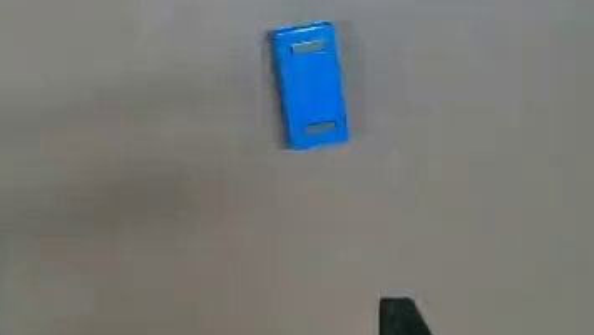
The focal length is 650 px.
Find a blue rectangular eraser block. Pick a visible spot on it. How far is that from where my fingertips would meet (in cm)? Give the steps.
Where the fingertips would meet: pixel (194, 303), depth ≈ 15.6 cm
Blue rectangular eraser block: pixel (303, 49), depth ≈ 56.4 cm
Ahead = object depth − fingertip depth = 56.4 − 15.6 = 40.8 cm
Right of the fingertips ≈ 7.3 cm
Down from the fingertips ≈ -7.8 cm
Total distance = √(ahead² + right² + down²) = √(40.8² + 7.3² + (-7.8)²) = 42.2 cm
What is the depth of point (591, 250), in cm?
61.6
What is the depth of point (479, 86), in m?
0.599
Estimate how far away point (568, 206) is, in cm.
61.1
